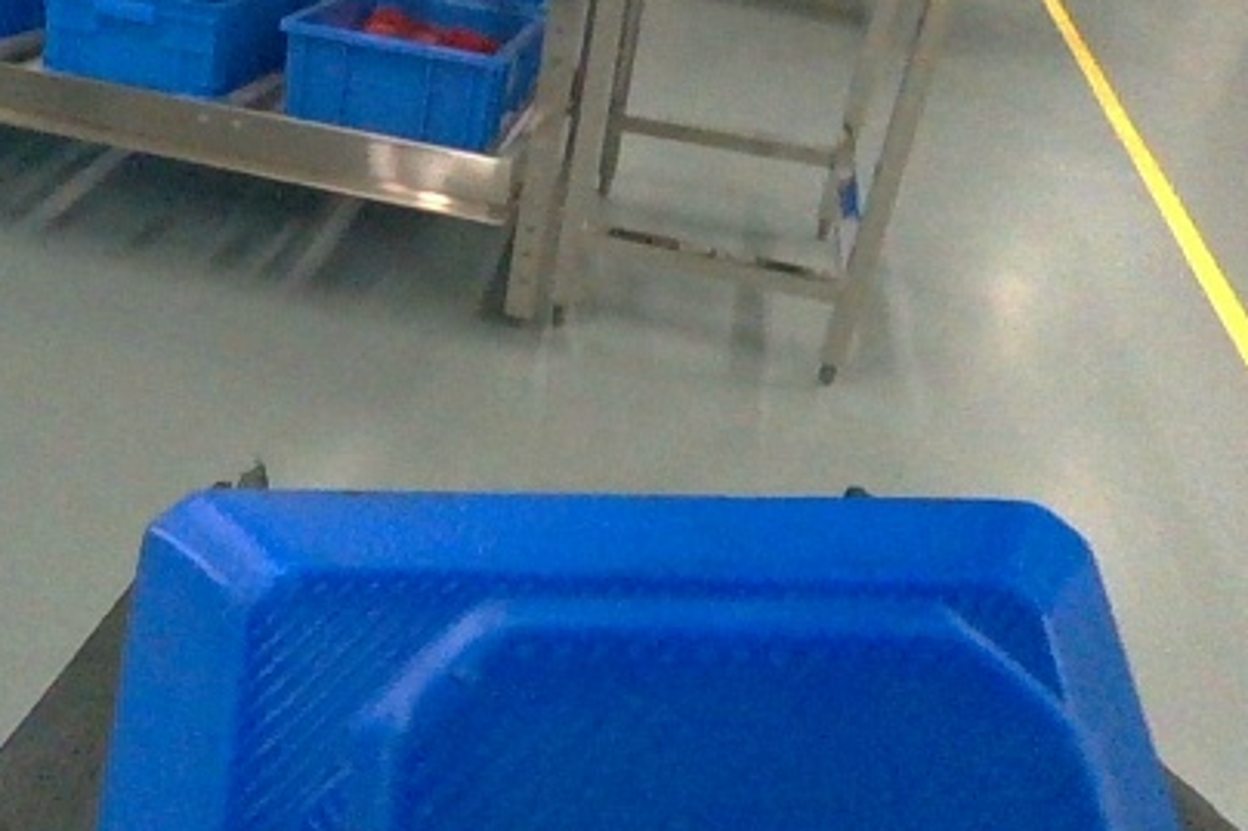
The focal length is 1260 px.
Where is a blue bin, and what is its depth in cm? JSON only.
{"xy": [764, 739], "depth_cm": 6.3}
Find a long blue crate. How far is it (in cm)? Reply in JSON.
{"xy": [406, 91], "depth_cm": 191.4}
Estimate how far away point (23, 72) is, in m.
2.04
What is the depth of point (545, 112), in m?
1.98
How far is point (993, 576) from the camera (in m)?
0.07
